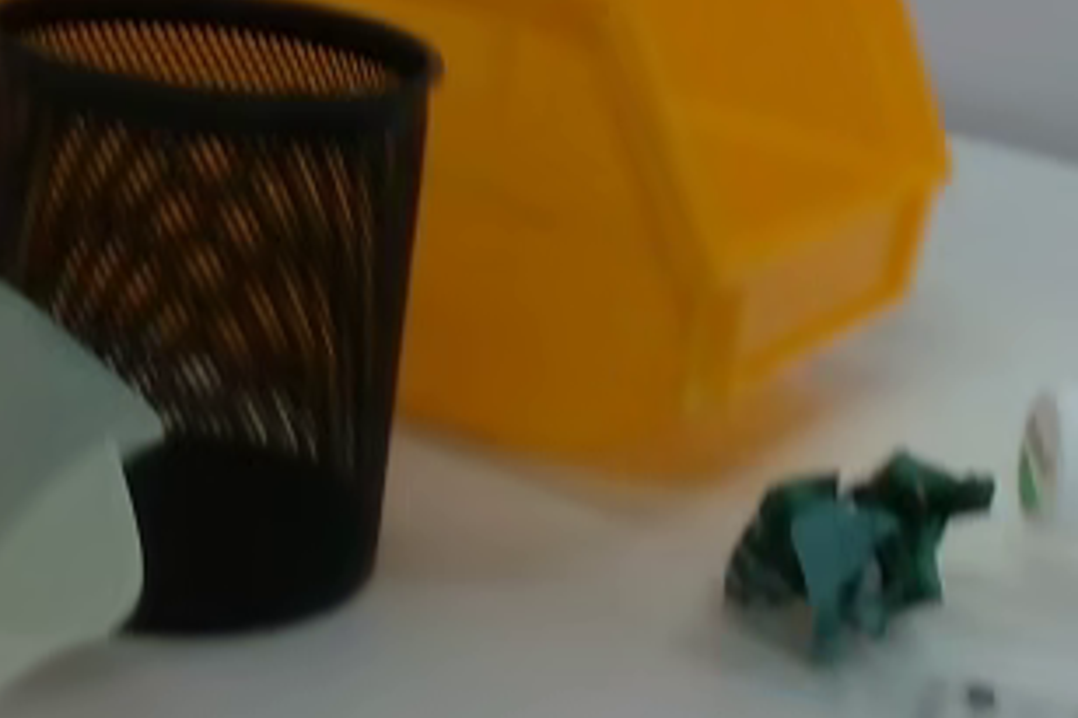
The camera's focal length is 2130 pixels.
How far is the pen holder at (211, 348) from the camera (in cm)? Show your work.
Real size ≈ 6.6 cm
Edges: (36, 308), (407, 308)
Apparent size = 407 - 36 = 371 px
Depth = focal length × real size / apparent size = 2130 × 6.6 / 371 = 37.9 cm
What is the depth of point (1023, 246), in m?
0.732
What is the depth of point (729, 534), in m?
0.465
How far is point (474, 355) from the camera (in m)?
0.479
